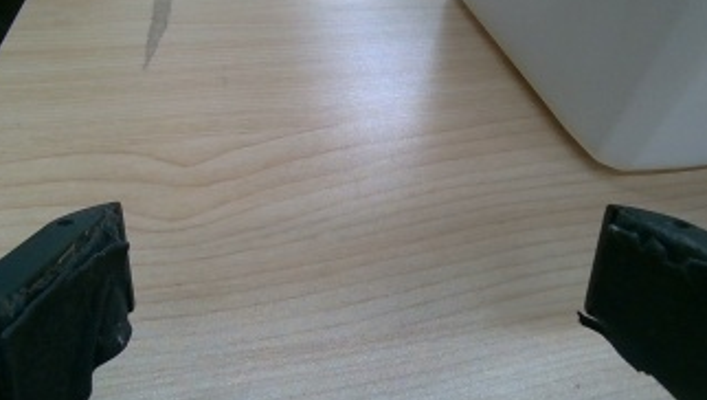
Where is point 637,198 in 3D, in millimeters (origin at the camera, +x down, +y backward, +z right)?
(0, -171, 96)

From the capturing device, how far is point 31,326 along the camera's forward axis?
0.190ft

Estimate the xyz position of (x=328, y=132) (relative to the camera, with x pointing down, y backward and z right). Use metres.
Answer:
(-0.025, -0.183, -0.010)

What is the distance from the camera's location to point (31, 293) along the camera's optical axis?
0.195ft

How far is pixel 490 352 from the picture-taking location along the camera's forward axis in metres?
0.126

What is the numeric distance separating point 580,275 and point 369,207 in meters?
0.066

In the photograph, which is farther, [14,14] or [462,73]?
[14,14]

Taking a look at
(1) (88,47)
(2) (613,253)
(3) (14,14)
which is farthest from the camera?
(3) (14,14)

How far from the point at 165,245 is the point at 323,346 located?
0.058 m

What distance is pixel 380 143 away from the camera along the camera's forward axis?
7.10 inches

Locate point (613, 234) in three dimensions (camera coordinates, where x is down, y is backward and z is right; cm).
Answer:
(0.6, -8.7, 4.5)

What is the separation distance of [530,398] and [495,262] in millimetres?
41

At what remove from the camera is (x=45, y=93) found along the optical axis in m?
0.188

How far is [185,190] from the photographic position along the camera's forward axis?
0.157 meters

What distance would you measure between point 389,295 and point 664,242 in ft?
0.237

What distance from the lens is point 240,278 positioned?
0.135 meters

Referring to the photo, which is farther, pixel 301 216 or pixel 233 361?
pixel 301 216

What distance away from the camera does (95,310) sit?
0.074m

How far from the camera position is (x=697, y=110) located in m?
0.157

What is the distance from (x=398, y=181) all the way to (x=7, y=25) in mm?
1191

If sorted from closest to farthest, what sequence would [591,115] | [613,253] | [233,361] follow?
[613,253], [233,361], [591,115]

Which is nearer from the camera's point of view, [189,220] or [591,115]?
[189,220]

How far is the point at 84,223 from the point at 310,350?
0.068 meters
